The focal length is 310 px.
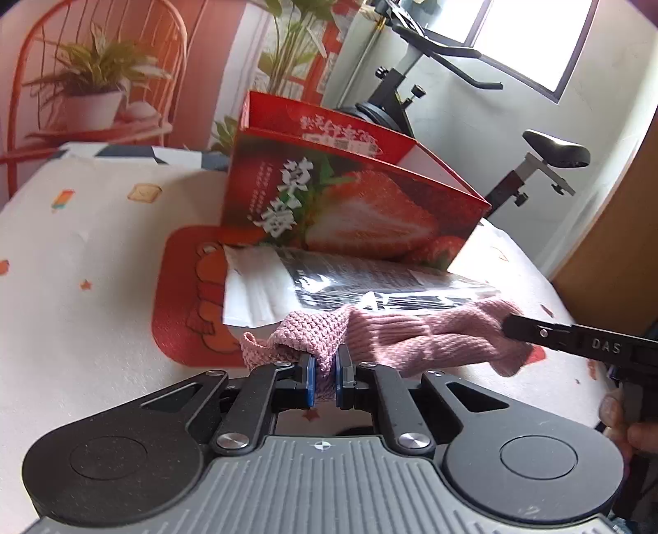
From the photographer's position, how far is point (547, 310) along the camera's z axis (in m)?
0.482

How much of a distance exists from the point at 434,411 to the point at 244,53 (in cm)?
84.3

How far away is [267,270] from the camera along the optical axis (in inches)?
11.52

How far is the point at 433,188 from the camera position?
1.012ft

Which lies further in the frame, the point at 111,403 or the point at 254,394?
the point at 111,403

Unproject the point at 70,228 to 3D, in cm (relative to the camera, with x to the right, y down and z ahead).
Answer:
(-27.6, -5.4, 25.0)

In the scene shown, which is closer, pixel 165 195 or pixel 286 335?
pixel 286 335

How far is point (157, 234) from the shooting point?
29.4 cm

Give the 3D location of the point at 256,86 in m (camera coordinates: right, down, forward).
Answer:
(-0.182, -0.525, 0.712)

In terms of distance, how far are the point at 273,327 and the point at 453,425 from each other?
19.3cm

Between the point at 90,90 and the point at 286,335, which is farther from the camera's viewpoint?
the point at 90,90

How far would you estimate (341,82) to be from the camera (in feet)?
4.242

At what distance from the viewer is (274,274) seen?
0.289 meters

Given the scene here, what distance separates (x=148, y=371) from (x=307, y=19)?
909 millimetres

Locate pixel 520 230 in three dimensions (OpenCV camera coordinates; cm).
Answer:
(82.2, -19.5, 108.2)

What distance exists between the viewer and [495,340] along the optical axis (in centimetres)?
19.6

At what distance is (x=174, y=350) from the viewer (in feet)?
0.694

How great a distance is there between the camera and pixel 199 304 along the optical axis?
0.825 feet

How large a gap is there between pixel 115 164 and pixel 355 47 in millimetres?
1330

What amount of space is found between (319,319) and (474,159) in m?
1.259

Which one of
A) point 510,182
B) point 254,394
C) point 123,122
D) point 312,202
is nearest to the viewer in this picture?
point 254,394

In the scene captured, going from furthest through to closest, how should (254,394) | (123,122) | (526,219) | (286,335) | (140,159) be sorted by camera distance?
(526,219) > (123,122) > (140,159) > (286,335) > (254,394)

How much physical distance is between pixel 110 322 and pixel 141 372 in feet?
0.175
